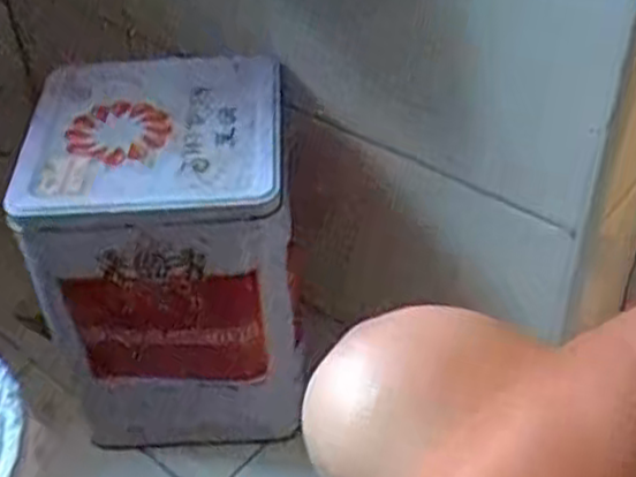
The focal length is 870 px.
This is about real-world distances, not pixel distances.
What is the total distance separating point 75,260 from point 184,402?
0.673ft

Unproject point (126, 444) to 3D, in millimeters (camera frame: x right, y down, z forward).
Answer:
(-200, 215, 905)

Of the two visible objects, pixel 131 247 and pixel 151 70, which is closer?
pixel 131 247

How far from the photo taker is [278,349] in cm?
84.6

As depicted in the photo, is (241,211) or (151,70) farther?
(151,70)

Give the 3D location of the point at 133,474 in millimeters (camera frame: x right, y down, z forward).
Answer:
(-192, 245, 901)

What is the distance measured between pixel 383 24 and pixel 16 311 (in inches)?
28.73

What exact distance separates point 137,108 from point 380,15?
0.321 m

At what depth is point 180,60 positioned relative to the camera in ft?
3.009

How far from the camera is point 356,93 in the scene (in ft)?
2.373

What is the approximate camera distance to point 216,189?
739 millimetres

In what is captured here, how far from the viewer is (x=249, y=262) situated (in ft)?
2.536

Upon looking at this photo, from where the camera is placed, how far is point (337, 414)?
42.5 cm

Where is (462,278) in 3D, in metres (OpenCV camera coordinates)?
(0.131, 0.036, 0.783)

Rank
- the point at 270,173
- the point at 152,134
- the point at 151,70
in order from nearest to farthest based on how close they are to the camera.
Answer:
the point at 270,173
the point at 152,134
the point at 151,70

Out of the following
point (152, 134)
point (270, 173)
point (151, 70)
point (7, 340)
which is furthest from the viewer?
point (7, 340)

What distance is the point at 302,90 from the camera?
31.50 inches

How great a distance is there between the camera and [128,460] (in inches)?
35.55

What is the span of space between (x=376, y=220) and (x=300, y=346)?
0.561ft

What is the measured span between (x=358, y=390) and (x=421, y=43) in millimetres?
256

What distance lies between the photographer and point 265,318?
81.8 cm

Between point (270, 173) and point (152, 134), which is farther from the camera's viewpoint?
point (152, 134)

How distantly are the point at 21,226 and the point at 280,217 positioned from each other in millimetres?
220
